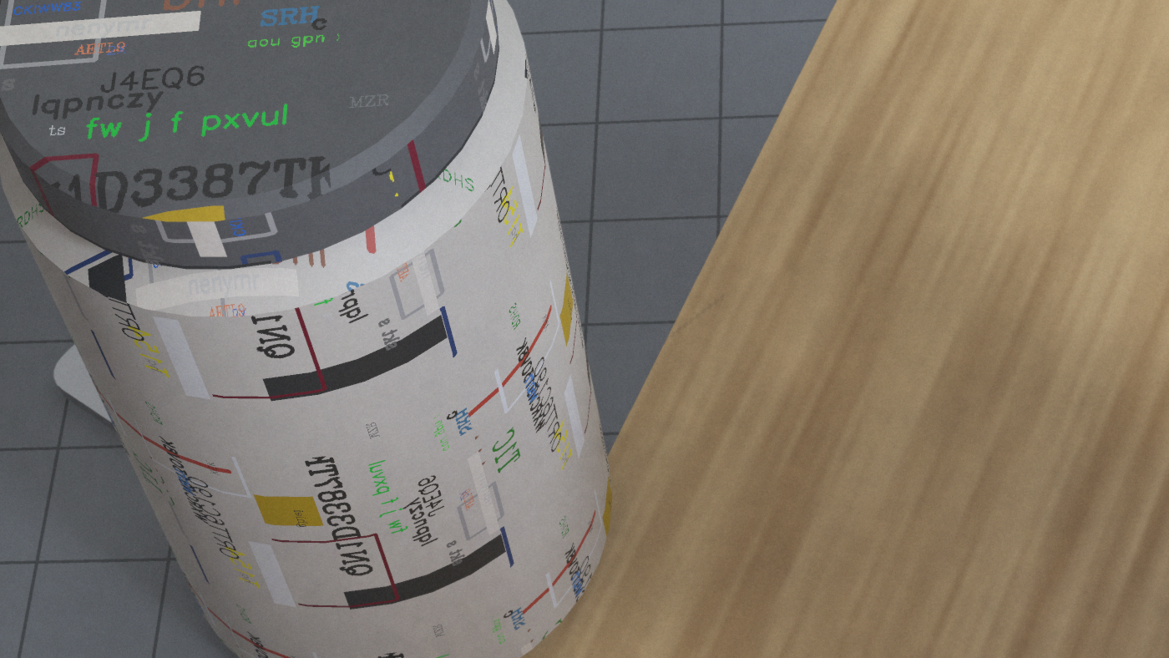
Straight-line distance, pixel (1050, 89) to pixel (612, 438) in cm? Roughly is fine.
12
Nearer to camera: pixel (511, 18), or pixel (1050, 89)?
pixel (511, 18)
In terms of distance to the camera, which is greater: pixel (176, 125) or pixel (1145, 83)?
pixel (1145, 83)
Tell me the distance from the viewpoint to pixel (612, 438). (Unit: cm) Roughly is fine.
51
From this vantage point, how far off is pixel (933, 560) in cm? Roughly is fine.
49
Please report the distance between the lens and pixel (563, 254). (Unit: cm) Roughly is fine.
43
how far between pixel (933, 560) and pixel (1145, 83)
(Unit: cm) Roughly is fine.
12
